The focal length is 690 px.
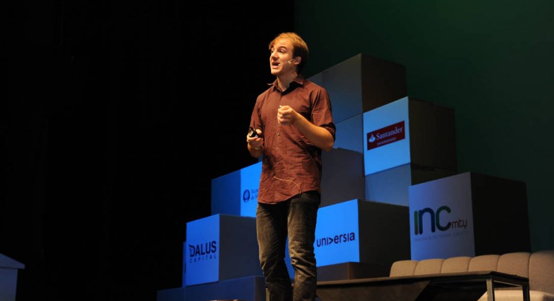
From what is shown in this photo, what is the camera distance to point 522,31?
13.4ft

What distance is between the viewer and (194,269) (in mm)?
4343

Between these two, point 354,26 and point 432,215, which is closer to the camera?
point 432,215

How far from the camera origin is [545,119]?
3.88 metres

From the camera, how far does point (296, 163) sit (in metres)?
1.98

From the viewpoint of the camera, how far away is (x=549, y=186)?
3.80 meters

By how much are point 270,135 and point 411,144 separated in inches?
75.9

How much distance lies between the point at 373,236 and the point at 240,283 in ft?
2.51

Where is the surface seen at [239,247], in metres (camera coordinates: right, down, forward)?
(-0.22, 0.58, 4.13)

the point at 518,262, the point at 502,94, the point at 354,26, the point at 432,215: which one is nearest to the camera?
the point at 518,262

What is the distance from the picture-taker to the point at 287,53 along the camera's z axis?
2.10 metres

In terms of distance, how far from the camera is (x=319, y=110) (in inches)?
80.8

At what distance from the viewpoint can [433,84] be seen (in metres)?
4.65

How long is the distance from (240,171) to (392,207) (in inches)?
49.3

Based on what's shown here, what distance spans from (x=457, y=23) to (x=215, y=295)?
232 centimetres

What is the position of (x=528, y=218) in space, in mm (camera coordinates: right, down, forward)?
(1406, 379, 3863)

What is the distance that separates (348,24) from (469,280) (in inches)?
154

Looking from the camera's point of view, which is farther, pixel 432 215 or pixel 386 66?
pixel 386 66

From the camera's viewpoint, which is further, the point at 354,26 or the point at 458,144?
the point at 354,26

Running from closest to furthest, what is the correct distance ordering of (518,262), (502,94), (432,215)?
(518,262) → (432,215) → (502,94)

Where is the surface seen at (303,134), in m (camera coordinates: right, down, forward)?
(0.07, -0.05, 1.96)

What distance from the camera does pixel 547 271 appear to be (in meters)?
2.79

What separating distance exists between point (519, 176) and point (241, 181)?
1.78m
